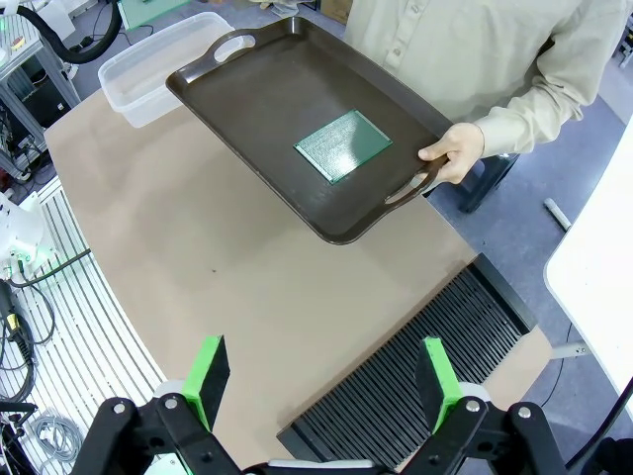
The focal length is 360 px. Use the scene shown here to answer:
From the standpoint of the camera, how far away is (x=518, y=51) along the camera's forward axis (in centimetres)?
45.9

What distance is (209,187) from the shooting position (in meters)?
0.683

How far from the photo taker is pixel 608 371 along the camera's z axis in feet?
1.878

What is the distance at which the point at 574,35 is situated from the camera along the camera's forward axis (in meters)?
0.381

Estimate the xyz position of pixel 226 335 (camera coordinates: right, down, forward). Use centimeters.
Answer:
(-15.6, 15.7, 59.2)

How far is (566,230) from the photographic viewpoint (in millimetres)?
1702

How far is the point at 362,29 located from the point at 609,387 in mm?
2123

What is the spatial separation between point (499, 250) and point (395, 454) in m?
1.437

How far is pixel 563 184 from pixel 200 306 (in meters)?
2.172

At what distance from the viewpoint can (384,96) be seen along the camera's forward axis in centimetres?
56.5

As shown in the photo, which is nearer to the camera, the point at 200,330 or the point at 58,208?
the point at 200,330

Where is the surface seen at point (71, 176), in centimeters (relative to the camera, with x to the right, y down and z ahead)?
(-56.5, -15.7, 67.8)

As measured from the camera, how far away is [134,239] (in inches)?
25.15

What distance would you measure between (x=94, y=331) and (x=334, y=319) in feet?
1.835

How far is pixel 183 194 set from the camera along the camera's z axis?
0.674 metres

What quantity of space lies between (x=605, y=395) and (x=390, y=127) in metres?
1.992

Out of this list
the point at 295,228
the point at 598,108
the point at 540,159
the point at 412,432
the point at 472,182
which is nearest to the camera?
the point at 412,432

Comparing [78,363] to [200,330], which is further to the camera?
[78,363]

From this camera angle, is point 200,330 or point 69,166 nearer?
point 200,330

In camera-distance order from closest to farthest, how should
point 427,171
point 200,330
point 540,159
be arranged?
1. point 427,171
2. point 200,330
3. point 540,159

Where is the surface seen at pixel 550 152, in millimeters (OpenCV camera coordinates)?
(1494, -588, 1902)

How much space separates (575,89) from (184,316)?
2.594ft

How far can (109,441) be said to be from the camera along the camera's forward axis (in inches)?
2.95
